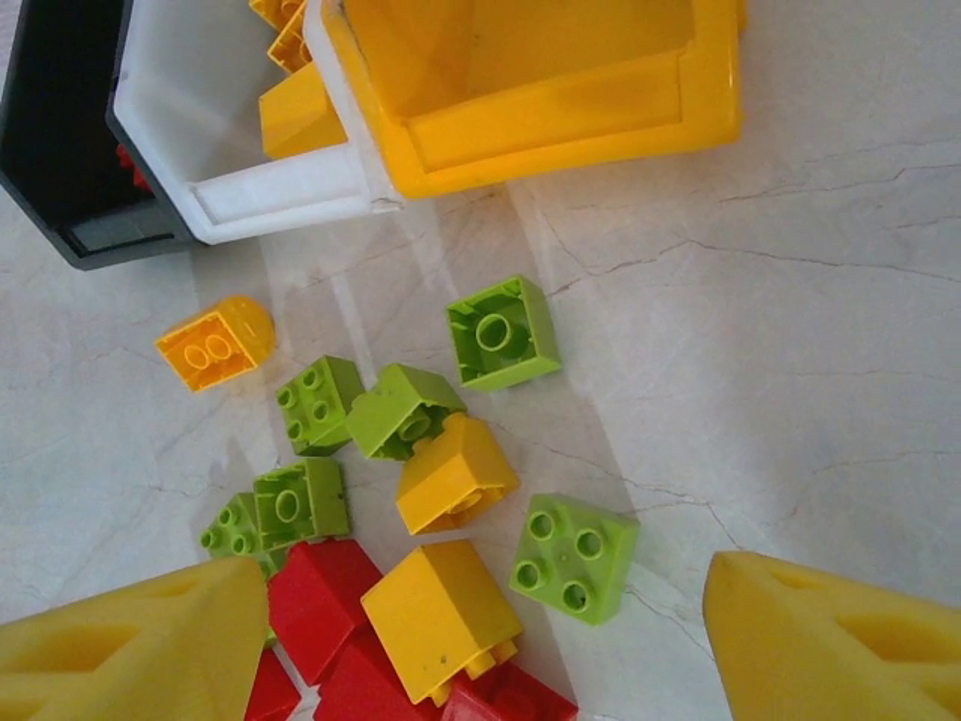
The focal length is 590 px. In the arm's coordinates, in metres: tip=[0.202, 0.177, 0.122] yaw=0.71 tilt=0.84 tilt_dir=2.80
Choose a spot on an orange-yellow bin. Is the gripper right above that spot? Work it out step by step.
Orange-yellow bin: at (571, 128)
Spot straight below the gripper: (653, 544)
Offset right in the picture ~ -0.005 m
Offset up in the picture ~ 0.127 m
Picture right, in the arm's axes = (cos(yaw), sin(yaw)) = (cos(0.71), sin(0.71)) = (0.758, 0.652)
Picture up, in the arm's axes = (-sin(yaw), cos(yaw)) = (-0.652, 0.758)
Move = offset right * picture right + offset up * picture up = -0.005 * (0.758, 0.652) + 0.127 * (-0.652, 0.758) = (-0.087, 0.093) m
Goal = tip + move = (0.202, 0.177) + (-0.087, 0.093) = (0.115, 0.270) m
Length of the move = sqrt((-0.087)**2 + 0.093**2) = 0.127 m
Lined up (within 0.02 m)? 0.127 >= 0.02, so no
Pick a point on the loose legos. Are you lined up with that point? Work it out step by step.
Loose legos: at (451, 481)
Spot straight below the gripper: (653, 544)
Offset right in the picture ~ -0.055 m
Offset up in the picture ~ 0.020 m
Picture right, in the arm's axes = (cos(yaw), sin(yaw)) = (cos(0.71), sin(0.71)) = (0.758, 0.652)
Picture up, in the arm's axes = (-sin(yaw), cos(yaw)) = (-0.652, 0.758)
Move = offset right * picture right + offset up * picture up = -0.055 * (0.758, 0.652) + 0.020 * (-0.652, 0.758) = (-0.055, -0.021) m
Goal = tip + move = (0.202, 0.177) + (-0.055, -0.021) = (0.147, 0.156) m
Length of the move = sqrt((-0.055)**2 + (-0.021)**2) = 0.059 m
Lined up (within 0.02 m)? 0.059 >= 0.02, so no
